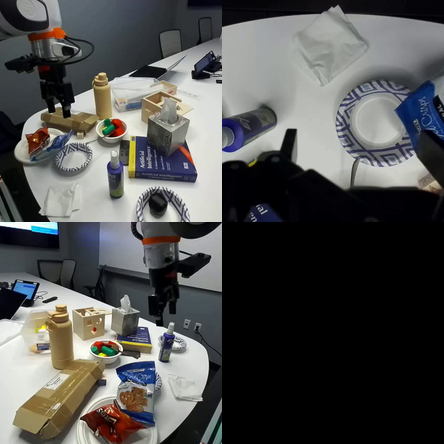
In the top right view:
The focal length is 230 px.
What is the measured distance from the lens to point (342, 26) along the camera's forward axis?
40.5 cm

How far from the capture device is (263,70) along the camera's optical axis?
440mm

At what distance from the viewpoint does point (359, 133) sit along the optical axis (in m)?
0.421

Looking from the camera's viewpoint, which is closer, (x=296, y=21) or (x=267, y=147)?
(x=296, y=21)

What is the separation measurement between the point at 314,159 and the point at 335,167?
42 mm

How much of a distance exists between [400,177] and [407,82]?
177 mm

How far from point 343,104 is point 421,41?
17.0cm

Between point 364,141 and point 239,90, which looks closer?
point 364,141

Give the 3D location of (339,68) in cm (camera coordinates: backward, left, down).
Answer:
(-41.8, -1.1, -7.8)

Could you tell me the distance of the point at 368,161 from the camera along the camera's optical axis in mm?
396

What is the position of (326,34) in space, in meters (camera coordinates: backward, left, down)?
(-0.415, 0.013, -0.139)

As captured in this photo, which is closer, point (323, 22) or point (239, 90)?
point (323, 22)

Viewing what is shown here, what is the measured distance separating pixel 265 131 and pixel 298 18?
0.218 meters

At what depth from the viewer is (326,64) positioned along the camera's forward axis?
1.369 ft

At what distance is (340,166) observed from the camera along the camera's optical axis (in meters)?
0.446

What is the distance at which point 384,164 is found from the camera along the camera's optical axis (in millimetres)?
393

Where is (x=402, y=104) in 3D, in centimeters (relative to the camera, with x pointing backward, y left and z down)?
(-33.3, -9.8, -0.9)

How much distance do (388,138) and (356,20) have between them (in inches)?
8.63

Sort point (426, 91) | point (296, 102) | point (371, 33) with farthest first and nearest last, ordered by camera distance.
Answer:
point (296, 102), point (371, 33), point (426, 91)

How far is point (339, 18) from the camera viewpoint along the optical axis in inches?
16.10

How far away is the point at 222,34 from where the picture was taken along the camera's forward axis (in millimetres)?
440

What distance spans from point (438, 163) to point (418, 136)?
0.190 meters

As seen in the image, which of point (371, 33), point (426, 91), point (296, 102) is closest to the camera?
point (426, 91)
